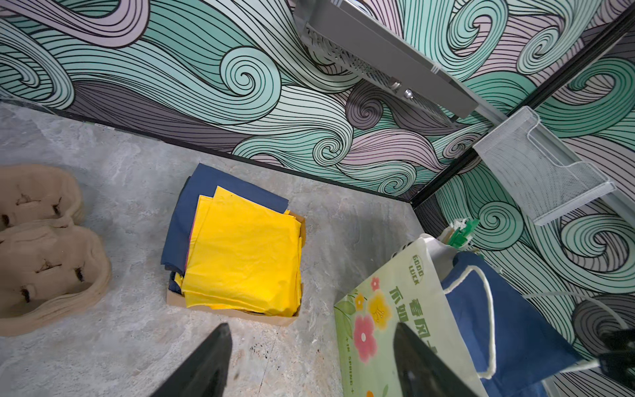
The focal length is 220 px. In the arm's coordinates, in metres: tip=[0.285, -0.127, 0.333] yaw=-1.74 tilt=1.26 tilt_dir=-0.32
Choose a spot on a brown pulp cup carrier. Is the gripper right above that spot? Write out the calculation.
Brown pulp cup carrier: at (56, 270)
Spot straight below the gripper: below the image
Error right in the image ≈ -0.230 m
Error up in the image ≈ 0.116 m
Image right, in the arm's axes = (cos(yaw), sin(yaw)) = (cos(-1.74), sin(-1.74)) = (-0.168, -0.986)
Image up, in the arm's axes = (-sin(yaw), cos(yaw)) = (0.986, -0.168)
Move = error right × image right + error up × image up = -0.230 × (-0.168, -0.986) + 0.116 × (0.986, -0.168) = (0.153, 0.207) m
Target = tip + move = (0.285, -0.127) + (0.153, 0.207) = (0.438, 0.080) m
Length of the move = √(0.153² + 0.207²) = 0.257 m
Lined up (within 0.02 m)? 0.257 ≥ 0.02, so no
